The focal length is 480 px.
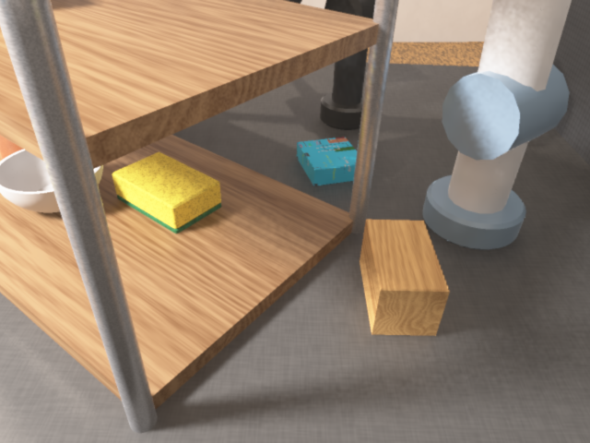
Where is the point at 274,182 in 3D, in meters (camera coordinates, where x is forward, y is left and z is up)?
(0.586, 0.026, 0.048)

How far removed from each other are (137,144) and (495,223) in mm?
389

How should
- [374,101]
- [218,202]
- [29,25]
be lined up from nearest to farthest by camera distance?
[29,25]
[374,101]
[218,202]

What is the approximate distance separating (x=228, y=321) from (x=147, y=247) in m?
0.13

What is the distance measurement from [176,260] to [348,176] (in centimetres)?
25.9

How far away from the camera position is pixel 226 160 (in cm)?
62.6

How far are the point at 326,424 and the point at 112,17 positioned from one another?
365mm

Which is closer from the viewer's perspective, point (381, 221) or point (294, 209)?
point (381, 221)

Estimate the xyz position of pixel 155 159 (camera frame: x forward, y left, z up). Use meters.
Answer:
(0.553, 0.162, 0.072)

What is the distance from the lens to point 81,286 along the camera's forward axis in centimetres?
43.3

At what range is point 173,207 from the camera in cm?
47.9

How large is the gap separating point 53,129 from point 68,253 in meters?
0.30

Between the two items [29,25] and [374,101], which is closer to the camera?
[29,25]

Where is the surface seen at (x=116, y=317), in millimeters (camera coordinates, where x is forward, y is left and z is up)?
(272, 102, -55)

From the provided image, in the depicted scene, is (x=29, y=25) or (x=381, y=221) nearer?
(x=29, y=25)

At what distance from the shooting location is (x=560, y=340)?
0.42 meters

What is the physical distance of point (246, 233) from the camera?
1.653 ft

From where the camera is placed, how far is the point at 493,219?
50.7 cm

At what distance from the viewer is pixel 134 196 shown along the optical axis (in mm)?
516

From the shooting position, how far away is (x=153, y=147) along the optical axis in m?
0.65

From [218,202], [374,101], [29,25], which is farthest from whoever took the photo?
[218,202]

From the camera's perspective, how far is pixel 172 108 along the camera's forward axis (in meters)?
0.26

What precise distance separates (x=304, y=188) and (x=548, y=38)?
30.9cm
